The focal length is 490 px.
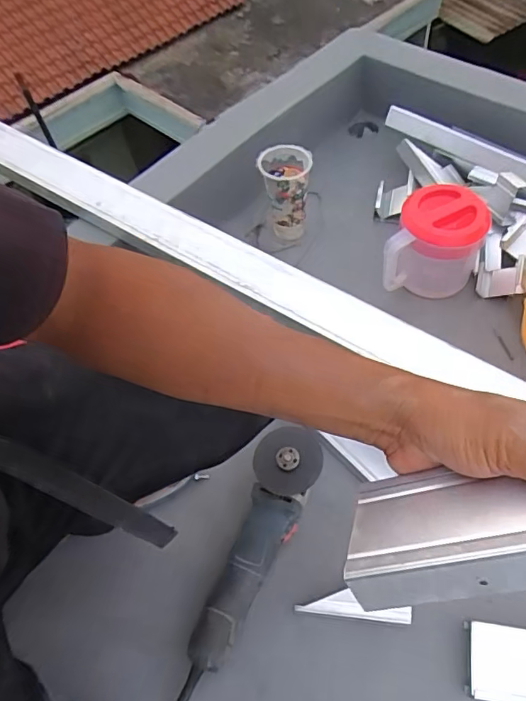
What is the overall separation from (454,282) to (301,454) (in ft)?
1.378

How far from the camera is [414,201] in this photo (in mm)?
794

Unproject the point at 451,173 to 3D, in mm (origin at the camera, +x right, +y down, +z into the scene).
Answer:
(384, -359, 965)

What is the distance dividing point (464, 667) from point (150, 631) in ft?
1.274

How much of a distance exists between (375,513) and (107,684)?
486 mm

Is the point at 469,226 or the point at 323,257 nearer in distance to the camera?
the point at 469,226

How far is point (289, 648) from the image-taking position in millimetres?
593

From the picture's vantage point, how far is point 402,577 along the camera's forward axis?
0.264 m

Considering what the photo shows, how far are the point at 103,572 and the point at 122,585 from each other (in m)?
0.031

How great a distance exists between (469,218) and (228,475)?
545 millimetres

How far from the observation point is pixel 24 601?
0.654m

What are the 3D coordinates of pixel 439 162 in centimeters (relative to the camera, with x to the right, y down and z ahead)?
(36.1, -38.3, 97.3)

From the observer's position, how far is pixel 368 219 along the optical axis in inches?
37.94

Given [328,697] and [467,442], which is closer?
[467,442]

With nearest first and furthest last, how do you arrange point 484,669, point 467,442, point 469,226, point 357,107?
1. point 467,442
2. point 484,669
3. point 469,226
4. point 357,107

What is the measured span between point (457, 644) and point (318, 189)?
82.7 cm

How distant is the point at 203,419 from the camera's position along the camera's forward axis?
434mm

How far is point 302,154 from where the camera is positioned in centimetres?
86.2

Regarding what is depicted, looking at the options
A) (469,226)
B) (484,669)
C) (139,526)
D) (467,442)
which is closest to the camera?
(467,442)

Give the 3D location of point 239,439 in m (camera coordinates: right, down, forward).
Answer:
(-0.019, 0.081, 0.455)

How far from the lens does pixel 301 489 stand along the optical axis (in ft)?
2.040

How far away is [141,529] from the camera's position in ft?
1.539

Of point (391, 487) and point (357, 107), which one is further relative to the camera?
point (357, 107)
